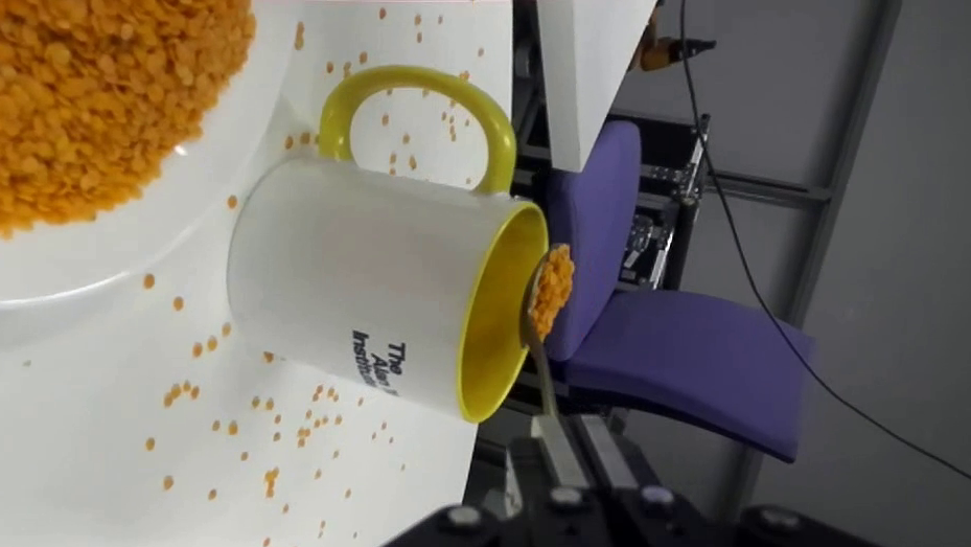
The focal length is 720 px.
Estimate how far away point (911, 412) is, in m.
2.526
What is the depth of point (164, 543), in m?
0.271
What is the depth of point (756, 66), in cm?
267.9
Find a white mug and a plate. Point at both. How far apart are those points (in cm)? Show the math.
White mug: pixel (355, 273), depth ~ 23.7 cm
Plate: pixel (12, 274), depth ~ 16.7 cm
Difference in the image plane ~ 7.4 cm
Depth difference = 23.7 - 16.7 = 7.0 cm
Straight-line distance = sqrt(difference in the image plane**2 + depth difference**2) = sqrt(7.4**2 + 7.0**2) = 10.2 cm
